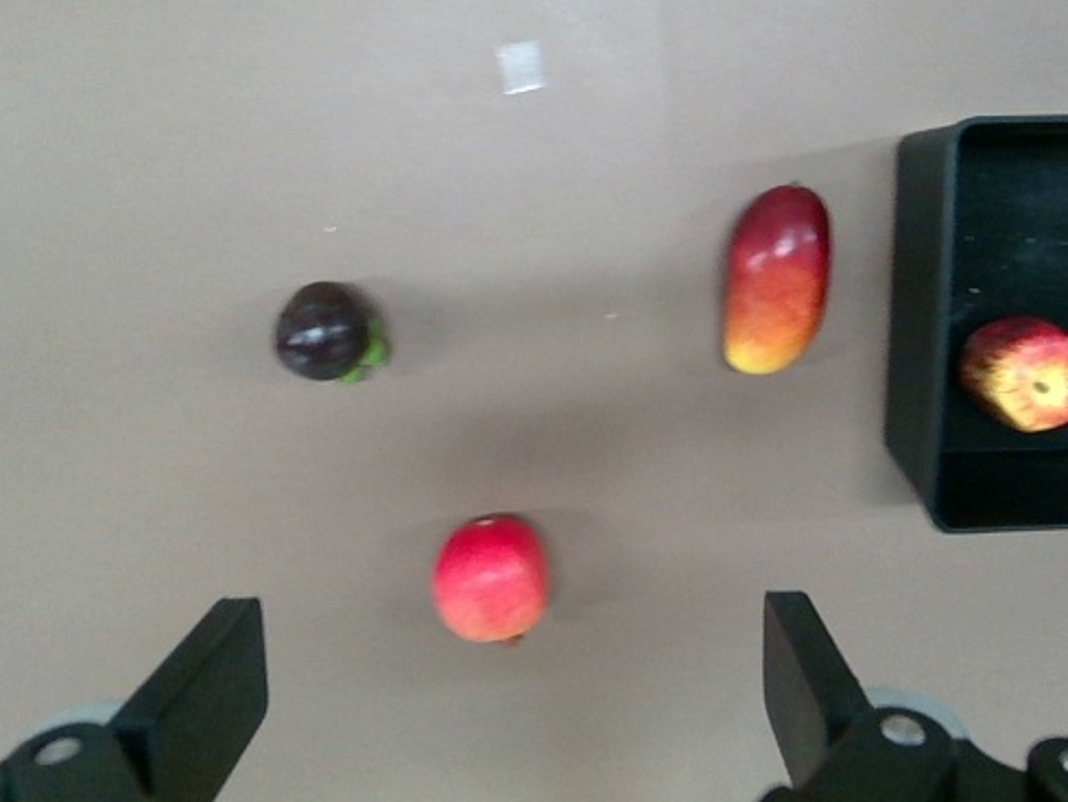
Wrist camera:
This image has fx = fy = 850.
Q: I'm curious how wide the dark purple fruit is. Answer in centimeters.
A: 5.6
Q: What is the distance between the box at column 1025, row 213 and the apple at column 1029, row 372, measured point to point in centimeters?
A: 11.2
